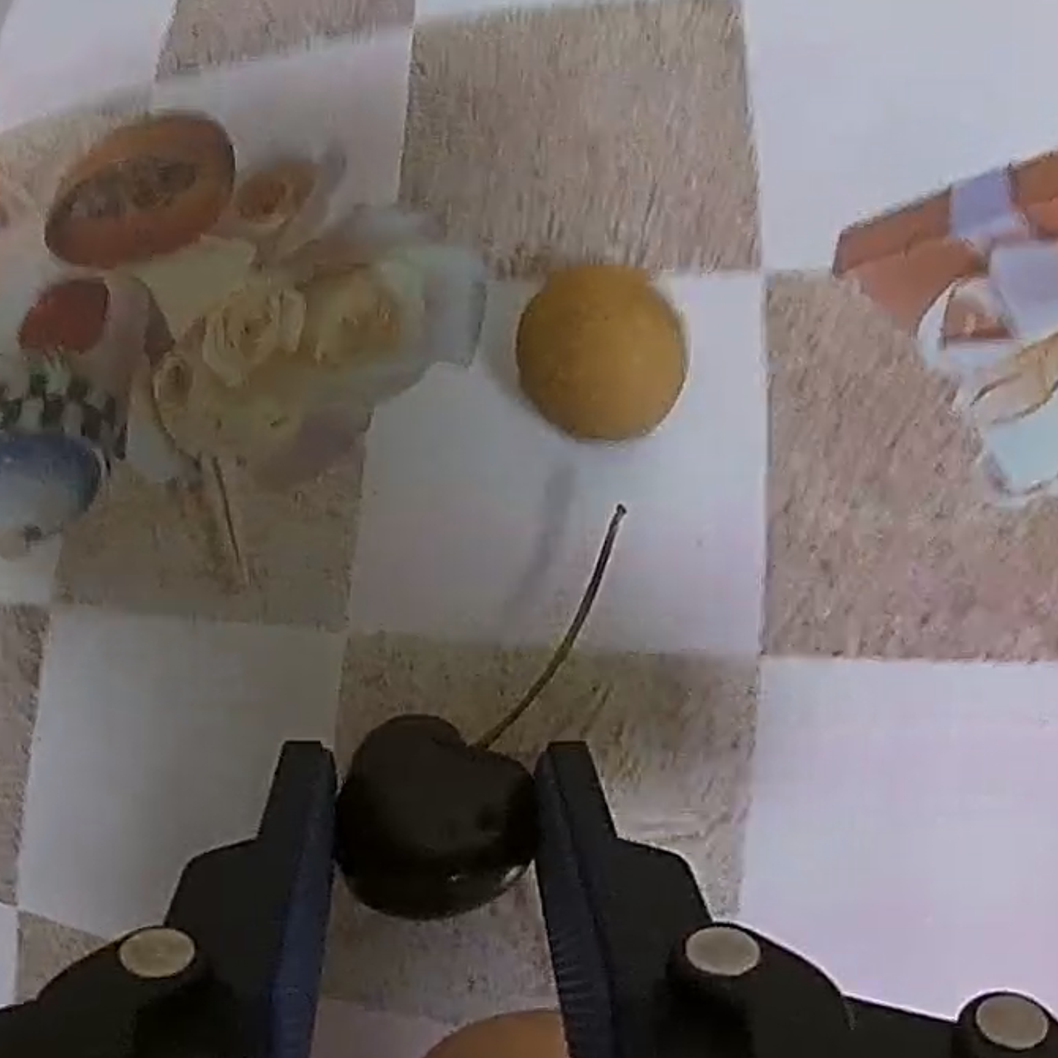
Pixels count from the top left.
If the column index for the dark cherry located at (431, 829) were accidentally copied from the round brown fruit located at (599, 351), would it be too small or too large, with columns numbered left to right?
Too large.
After an up-down flip of the picture, where would the dark cherry located at (431, 829) sit relative to the round brown fruit located at (599, 351): left or right?
Left.
